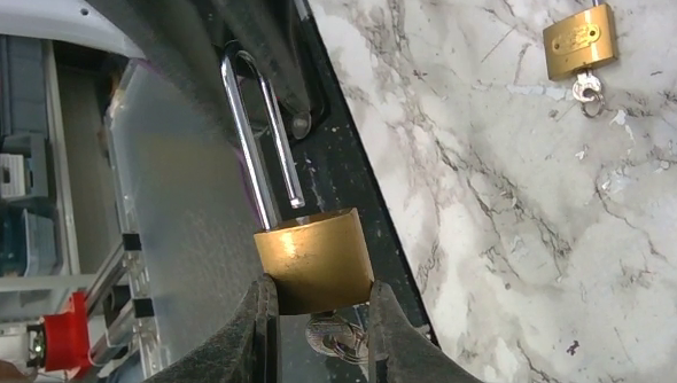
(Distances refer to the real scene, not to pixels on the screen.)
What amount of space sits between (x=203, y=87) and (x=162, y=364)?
0.69m

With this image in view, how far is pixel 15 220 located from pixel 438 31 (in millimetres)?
2084

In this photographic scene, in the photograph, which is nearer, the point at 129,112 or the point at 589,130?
the point at 589,130

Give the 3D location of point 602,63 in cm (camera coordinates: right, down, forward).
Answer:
(14.6, -7.0, 27.6)

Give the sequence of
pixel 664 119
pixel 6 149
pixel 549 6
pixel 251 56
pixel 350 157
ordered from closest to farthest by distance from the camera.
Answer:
1. pixel 251 56
2. pixel 664 119
3. pixel 549 6
4. pixel 350 157
5. pixel 6 149

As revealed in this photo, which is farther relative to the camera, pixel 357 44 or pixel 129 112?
pixel 129 112

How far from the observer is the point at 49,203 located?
2.04 m

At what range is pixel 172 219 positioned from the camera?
2.375 feet

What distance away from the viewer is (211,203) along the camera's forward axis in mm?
632

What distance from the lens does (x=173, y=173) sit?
2.381ft

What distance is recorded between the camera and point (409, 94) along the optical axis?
0.39 metres

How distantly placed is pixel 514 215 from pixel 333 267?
21.2 cm

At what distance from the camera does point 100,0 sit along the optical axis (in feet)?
0.44

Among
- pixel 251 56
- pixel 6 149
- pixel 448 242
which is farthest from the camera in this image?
pixel 6 149

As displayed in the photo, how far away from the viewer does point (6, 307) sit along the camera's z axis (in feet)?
6.50

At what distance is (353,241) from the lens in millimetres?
136

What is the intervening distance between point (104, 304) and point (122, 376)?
145 mm

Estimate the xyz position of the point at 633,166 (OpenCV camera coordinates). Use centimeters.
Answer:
(15.8, -1.3, 26.3)

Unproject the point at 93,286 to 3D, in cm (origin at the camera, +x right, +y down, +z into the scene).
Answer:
(-46.1, 17.9, 93.1)

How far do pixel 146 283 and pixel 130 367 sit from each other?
0.23 metres

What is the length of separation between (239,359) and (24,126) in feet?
8.00

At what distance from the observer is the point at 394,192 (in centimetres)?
39.6

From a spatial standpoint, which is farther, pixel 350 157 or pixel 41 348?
pixel 41 348
